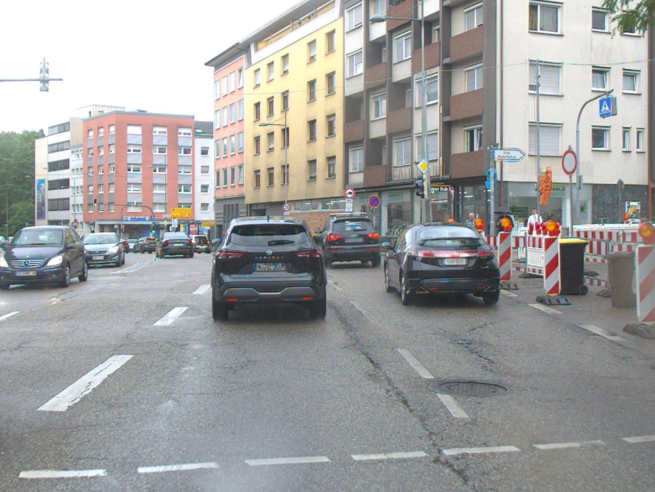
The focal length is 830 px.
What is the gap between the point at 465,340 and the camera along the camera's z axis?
11070mm

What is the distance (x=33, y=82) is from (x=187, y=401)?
18249 mm

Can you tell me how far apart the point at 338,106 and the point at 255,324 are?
45.0 metres

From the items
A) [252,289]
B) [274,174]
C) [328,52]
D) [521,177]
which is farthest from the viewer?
[274,174]

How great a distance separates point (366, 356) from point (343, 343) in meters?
0.89

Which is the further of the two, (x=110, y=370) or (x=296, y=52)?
(x=296, y=52)

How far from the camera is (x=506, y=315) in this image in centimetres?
1386

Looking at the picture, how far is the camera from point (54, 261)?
70.6 ft

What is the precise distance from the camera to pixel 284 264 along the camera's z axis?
12323 millimetres

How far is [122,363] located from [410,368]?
3189 millimetres

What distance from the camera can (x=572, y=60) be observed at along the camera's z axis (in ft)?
140

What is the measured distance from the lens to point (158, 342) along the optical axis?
10.8 metres

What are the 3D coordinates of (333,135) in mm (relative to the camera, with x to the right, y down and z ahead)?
(370, -7191, 56931)

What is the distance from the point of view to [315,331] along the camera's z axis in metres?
12.1

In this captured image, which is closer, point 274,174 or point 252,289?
point 252,289

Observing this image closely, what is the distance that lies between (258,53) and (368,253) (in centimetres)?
4722

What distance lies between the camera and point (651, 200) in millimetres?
47211

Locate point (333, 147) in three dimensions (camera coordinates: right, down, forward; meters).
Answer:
(0.40, -6.43, 57.00)

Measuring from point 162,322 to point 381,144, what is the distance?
1609 inches

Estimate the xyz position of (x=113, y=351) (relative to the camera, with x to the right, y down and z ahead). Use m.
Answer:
(-2.60, 1.23, 10.04)

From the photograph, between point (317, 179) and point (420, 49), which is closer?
point (420, 49)

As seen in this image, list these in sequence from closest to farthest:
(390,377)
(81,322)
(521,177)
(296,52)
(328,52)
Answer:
(390,377) < (81,322) < (521,177) < (328,52) < (296,52)

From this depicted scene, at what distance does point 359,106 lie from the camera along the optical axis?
55.3 metres
